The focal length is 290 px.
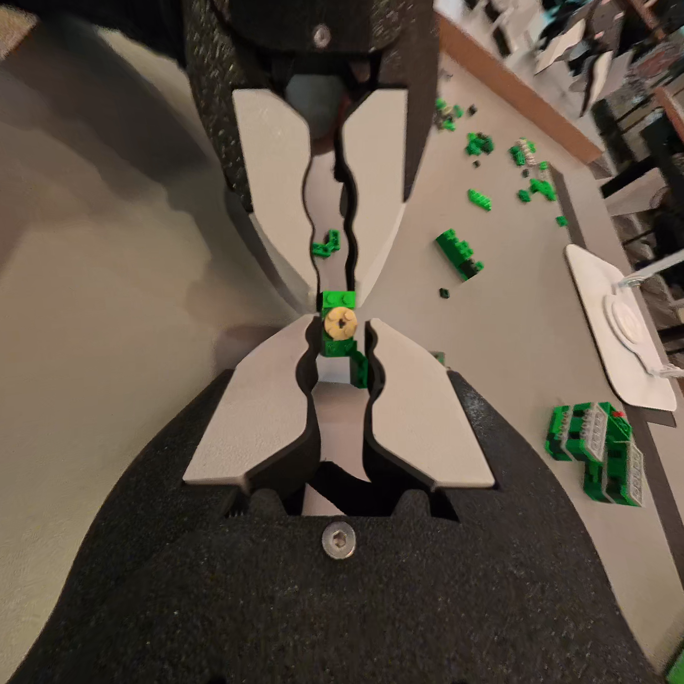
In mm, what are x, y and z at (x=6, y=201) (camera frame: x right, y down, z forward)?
(-154, -65, 132)

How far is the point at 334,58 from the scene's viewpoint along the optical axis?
106 millimetres

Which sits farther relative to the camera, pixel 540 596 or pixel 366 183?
pixel 366 183

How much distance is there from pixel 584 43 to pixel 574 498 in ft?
2.504

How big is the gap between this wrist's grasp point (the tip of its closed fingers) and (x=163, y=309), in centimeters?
9.2

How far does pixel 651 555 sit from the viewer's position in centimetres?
25.9

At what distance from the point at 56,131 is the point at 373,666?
0.807 feet

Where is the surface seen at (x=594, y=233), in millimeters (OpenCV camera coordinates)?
(421, -181, 478)

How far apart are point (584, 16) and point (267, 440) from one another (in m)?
0.830

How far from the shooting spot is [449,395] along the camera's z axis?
85 millimetres

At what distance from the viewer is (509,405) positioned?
0.796 ft

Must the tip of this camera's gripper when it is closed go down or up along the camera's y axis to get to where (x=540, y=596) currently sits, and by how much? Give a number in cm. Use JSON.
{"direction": "down", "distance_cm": 4.8}

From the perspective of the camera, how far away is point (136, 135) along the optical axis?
0.562 ft

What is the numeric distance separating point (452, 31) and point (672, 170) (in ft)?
5.826

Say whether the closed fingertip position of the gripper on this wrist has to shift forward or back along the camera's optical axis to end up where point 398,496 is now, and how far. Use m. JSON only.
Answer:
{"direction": "back", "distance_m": 0.070}

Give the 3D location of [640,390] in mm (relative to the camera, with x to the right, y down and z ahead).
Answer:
(365, 60, 351)

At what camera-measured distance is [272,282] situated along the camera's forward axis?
7.09 inches

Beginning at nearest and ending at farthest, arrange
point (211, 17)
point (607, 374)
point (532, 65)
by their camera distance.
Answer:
point (211, 17), point (607, 374), point (532, 65)

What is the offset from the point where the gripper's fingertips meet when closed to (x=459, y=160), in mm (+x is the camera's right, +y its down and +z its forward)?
(142, -210, 203)

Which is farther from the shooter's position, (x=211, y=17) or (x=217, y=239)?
(x=217, y=239)

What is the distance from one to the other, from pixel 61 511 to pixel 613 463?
0.365 meters

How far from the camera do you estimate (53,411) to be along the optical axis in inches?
4.57

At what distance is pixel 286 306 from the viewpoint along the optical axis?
179 mm

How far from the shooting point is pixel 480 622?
0.041m

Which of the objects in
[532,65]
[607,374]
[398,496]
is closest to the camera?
[398,496]

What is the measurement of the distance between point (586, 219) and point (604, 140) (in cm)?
510.4

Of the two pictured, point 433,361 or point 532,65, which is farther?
point 532,65
